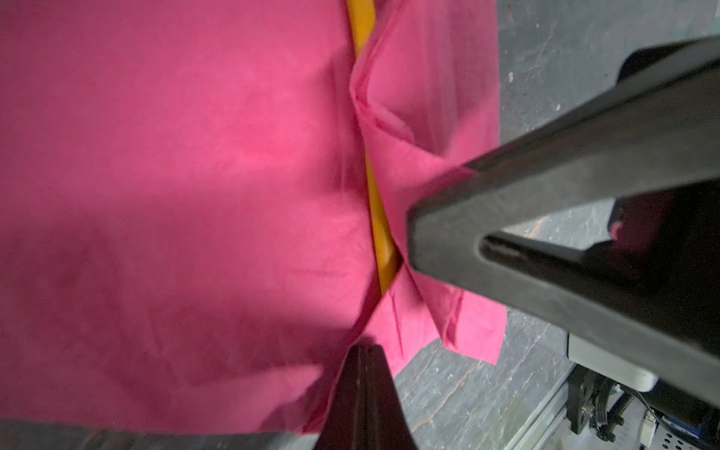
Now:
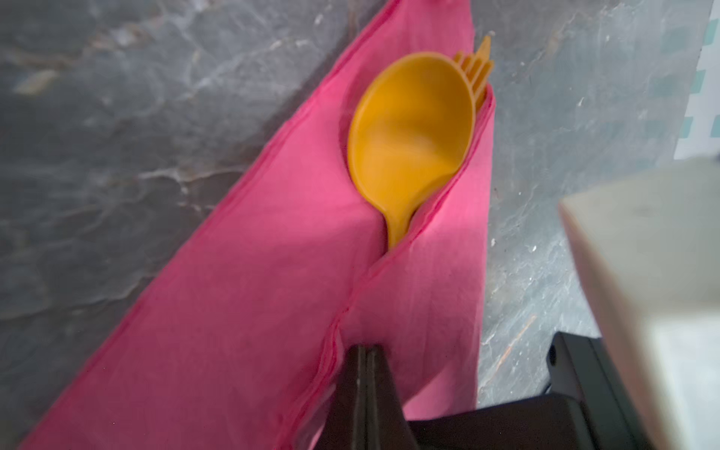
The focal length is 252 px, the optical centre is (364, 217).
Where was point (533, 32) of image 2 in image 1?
out of view
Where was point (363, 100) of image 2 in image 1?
out of view
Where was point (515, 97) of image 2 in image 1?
out of view
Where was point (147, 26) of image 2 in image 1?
out of view
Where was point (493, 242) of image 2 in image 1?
[511, 77]
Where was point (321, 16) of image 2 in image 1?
out of view
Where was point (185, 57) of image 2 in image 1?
out of view
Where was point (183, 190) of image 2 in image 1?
out of view
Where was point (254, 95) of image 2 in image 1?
out of view
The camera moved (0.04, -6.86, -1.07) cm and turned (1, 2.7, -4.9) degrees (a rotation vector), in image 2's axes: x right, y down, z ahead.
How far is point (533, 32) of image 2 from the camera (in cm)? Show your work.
Same point in image 1: out of view, so can't triangulate
Estimated depth ≈ 12.2 cm
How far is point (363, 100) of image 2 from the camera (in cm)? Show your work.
Same point in image 1: out of view, so can't triangulate
Estimated depth ≈ 7.3 cm
